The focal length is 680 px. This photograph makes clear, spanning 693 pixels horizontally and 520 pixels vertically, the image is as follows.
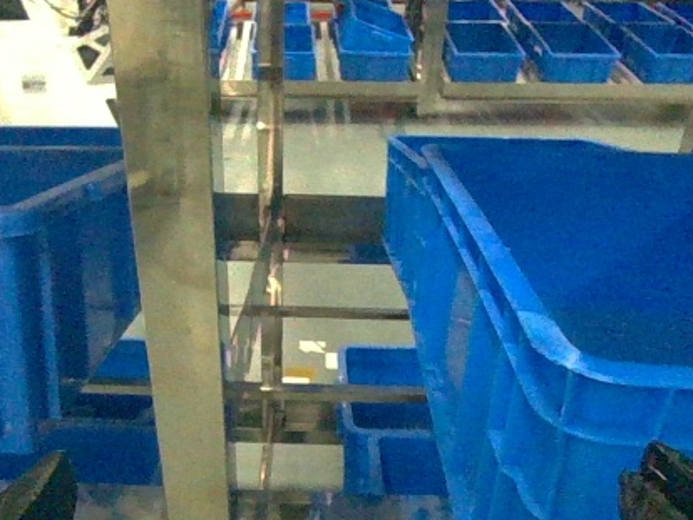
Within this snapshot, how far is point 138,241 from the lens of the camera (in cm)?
30.8

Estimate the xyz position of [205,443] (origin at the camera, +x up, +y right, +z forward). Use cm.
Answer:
(-10.2, -7.8, 36.5)

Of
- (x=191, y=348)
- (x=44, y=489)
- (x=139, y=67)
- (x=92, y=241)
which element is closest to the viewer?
(x=44, y=489)

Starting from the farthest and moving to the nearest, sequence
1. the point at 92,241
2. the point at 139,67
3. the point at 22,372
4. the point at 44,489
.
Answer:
the point at 92,241 → the point at 22,372 → the point at 139,67 → the point at 44,489

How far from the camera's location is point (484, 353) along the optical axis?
35.3cm

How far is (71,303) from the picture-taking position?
484 millimetres

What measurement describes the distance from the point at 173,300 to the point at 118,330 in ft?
1.075

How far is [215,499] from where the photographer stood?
38.4cm

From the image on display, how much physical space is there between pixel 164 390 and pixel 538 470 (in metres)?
0.188

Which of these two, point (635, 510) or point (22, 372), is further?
point (22, 372)

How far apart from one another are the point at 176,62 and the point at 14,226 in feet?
0.609

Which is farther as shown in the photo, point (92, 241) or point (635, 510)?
point (92, 241)

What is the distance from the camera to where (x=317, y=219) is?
1.119 m

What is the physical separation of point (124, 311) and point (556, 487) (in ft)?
1.550

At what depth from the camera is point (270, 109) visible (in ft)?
3.382

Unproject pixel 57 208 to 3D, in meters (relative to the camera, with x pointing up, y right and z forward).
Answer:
(0.035, -0.194, 0.445)

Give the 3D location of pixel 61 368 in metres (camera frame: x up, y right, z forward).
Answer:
(-0.079, -0.207, 0.472)

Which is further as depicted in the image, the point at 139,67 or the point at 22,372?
the point at 22,372

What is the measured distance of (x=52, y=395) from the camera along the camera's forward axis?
1.530 ft

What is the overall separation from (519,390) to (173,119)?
7.36 inches

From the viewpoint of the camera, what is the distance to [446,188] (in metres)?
0.511

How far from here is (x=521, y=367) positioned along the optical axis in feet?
0.936

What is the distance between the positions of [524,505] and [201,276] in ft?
0.593
